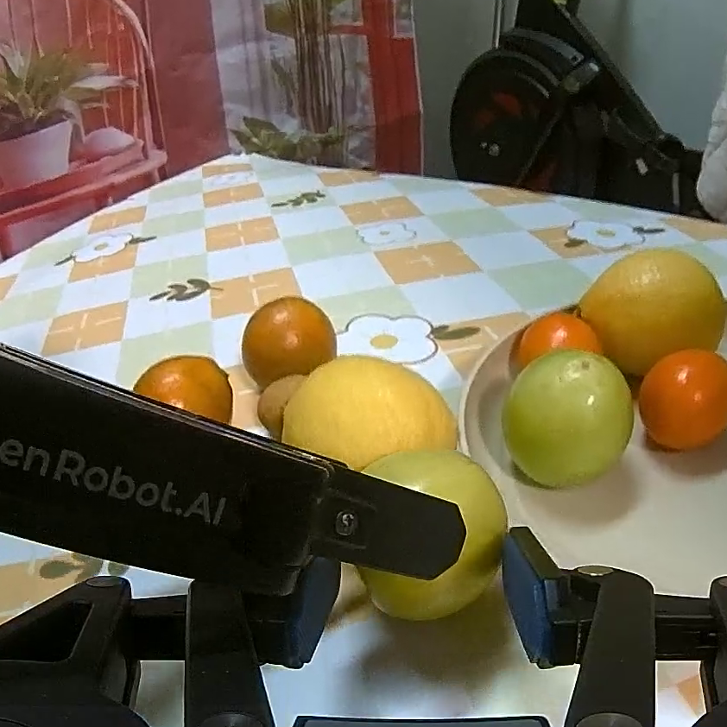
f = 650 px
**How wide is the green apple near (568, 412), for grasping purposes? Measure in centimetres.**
Roughly 4.5 cm.

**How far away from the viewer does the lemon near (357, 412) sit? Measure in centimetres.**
Roughly 20.0 cm.

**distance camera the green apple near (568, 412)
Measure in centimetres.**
That's 20.7 cm.

